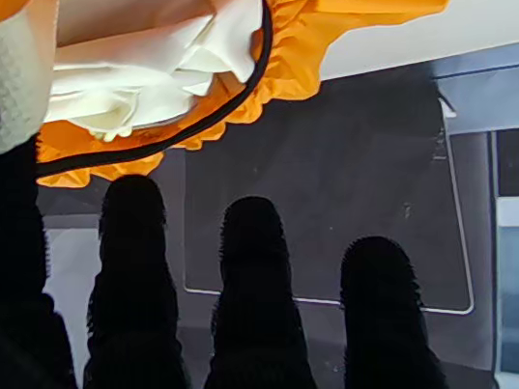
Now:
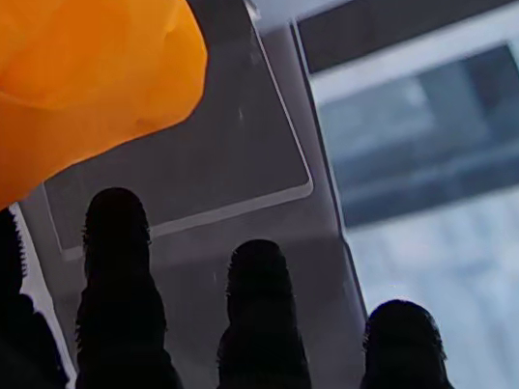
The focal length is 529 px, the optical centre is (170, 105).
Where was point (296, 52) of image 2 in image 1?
[488, 164]
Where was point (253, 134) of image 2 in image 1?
[418, 235]
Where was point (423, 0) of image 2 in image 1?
out of view
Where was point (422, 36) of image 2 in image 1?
out of view
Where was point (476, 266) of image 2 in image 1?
out of view
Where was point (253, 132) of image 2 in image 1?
[418, 234]
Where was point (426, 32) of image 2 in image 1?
out of view
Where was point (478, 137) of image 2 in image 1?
out of view
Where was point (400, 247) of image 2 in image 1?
out of view
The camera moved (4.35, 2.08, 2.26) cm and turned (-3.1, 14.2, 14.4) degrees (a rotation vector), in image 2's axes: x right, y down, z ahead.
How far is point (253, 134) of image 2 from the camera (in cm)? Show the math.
Match in image 1: (418, 235)
Lens distortion: small
With the camera's turn undone = (418, 235) rotated by (3.1, -14.2, -14.4) degrees = (290, 152)
Shift in x = 290 - 253 = 37 px
Pixels from centre = 290 - 170 = 120 px
Depth = (focal length × move right - pixels from centre × move ahead) / shift = (529 × 4.35 - 120 × 2.26) / 37 = (2301.15 - 271.2) / 37 = 2029.95 / 37 = 54.9 cm
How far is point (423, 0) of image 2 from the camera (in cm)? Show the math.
Match in image 1: out of view, so can't triangulate
Estimated depth ≈ 48.2 cm
